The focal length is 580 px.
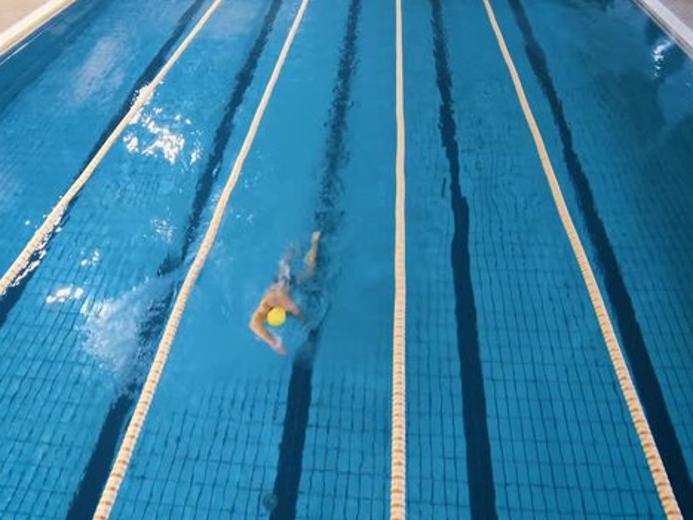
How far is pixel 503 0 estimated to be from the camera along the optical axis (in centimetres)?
727

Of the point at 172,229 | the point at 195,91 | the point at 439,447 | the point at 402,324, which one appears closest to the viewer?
the point at 439,447

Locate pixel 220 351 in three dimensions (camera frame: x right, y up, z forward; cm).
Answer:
(-74, -53, 337)

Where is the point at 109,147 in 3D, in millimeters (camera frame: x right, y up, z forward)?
(-2038, 961, 4932)

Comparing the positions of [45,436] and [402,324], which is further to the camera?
[402,324]

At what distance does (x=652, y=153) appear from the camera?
4.72 metres

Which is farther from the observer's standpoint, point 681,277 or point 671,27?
point 671,27

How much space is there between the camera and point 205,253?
397 cm

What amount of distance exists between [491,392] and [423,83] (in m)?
3.49

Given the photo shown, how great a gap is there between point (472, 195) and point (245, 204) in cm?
170

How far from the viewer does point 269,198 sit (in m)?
4.40

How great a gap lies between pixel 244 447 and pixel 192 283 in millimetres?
1286

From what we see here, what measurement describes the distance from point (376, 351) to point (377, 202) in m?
1.37

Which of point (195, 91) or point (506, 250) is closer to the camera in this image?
point (506, 250)

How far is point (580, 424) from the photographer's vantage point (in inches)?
118

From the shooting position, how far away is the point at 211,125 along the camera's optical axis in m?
5.16

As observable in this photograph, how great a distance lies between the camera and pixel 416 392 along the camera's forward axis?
3.14 meters

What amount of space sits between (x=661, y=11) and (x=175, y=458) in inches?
274

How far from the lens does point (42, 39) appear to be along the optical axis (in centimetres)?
644

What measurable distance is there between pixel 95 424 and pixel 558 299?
9.07ft

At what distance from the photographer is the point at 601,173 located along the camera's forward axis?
4576 millimetres

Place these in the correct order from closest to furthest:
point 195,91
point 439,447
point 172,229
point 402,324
1. point 439,447
2. point 402,324
3. point 172,229
4. point 195,91

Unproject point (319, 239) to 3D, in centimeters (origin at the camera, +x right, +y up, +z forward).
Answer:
(-19, 14, 405)
